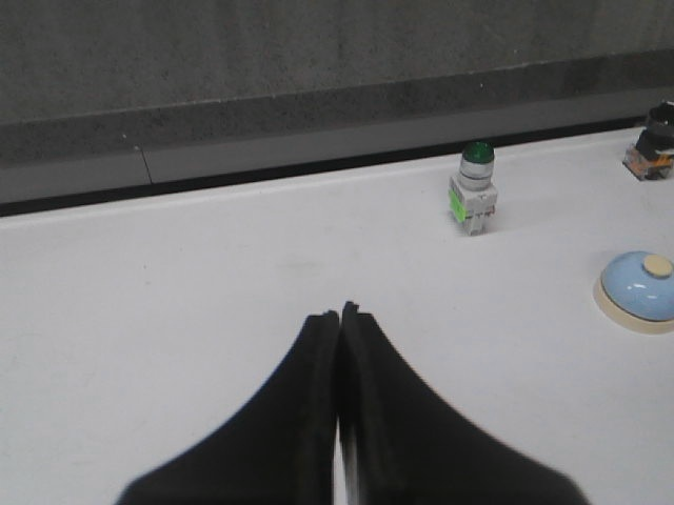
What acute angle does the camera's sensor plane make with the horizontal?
Approximately 44°.

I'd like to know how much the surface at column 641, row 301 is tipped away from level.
Approximately 61°.

